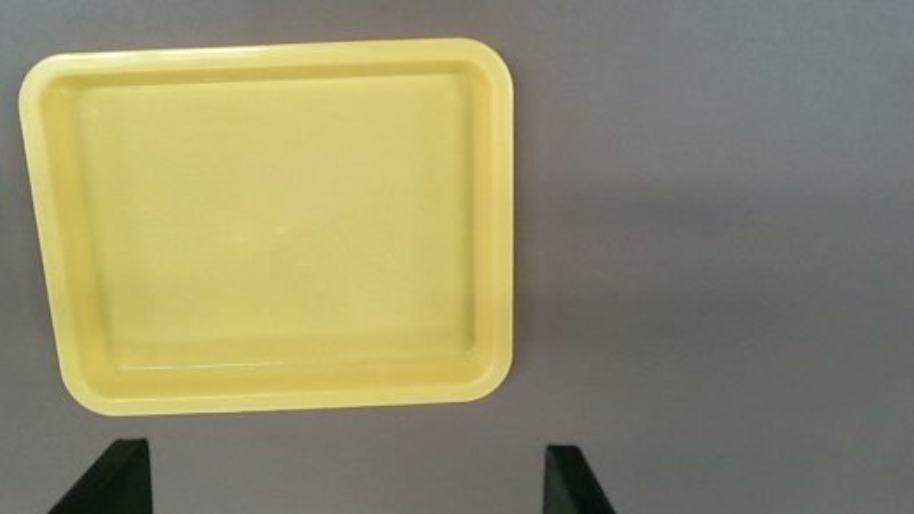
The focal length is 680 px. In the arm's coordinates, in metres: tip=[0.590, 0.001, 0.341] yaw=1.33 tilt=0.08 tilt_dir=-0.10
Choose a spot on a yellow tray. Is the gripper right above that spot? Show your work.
Yellow tray: at (276, 222)
Where the gripper would land: (374, 204)
Error right in the image ≈ -0.073 m
Error up in the image ≈ -0.013 m
Image right, in the arm's axes = (cos(yaw), sin(yaw)) = (cos(1.33), sin(1.33)) = (0.238, 0.971)
Image up, in the arm's axes = (-sin(yaw), cos(yaw)) = (-0.971, 0.238)
Move = error right × image right + error up × image up = -0.073 × (0.238, 0.971) + (-0.013) × (-0.971, 0.238) = (-0.005, -0.074) m
New position = tip + move = (0.590, 0.001) + (-0.005, -0.074) = (0.585, -0.073) m
Distance to move = √((-0.005)² + (-0.074)²) = 0.074 m
Lined up (within 0.02 m)? 0.074 ≥ 0.02, so no
